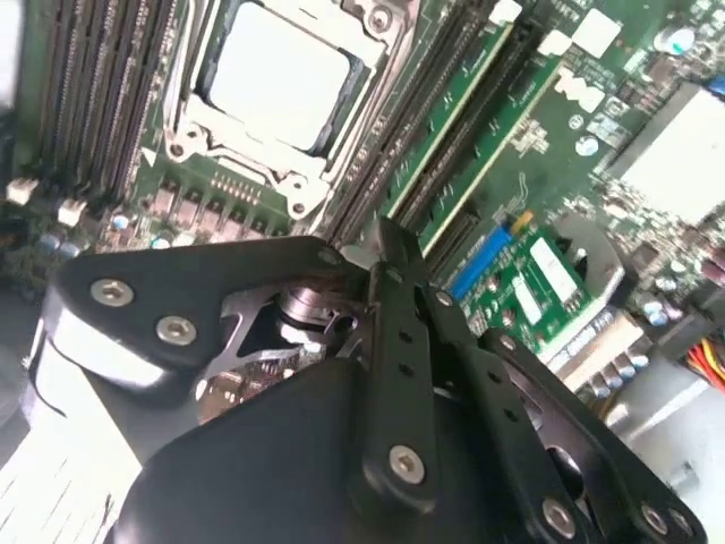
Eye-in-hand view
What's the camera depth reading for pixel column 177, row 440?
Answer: 61 mm
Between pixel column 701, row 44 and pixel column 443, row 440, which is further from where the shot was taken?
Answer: Pixel column 701, row 44
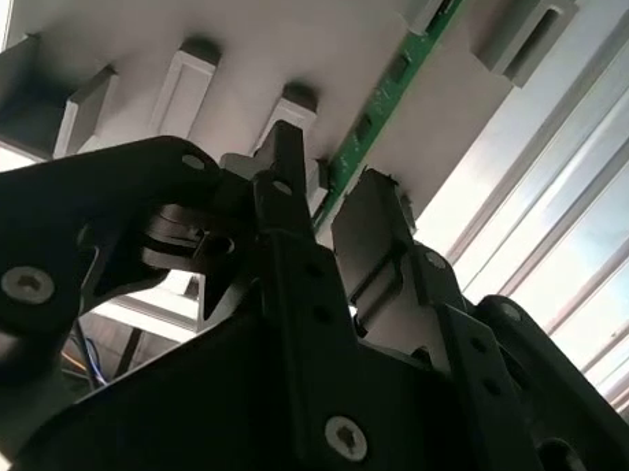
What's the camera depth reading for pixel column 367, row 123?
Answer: 234 mm
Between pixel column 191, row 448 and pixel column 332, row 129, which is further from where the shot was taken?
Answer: Pixel column 332, row 129
